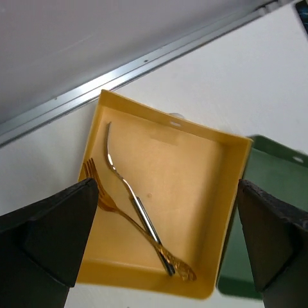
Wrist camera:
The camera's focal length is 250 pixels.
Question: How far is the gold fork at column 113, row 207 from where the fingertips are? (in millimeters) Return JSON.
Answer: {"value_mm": 189}

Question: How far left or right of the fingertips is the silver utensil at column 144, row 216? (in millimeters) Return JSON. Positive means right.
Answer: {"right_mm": -35}

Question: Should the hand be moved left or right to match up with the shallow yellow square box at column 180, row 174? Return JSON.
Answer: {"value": "right"}

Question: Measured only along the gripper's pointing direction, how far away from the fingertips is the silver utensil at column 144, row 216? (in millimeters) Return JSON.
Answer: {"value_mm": 63}

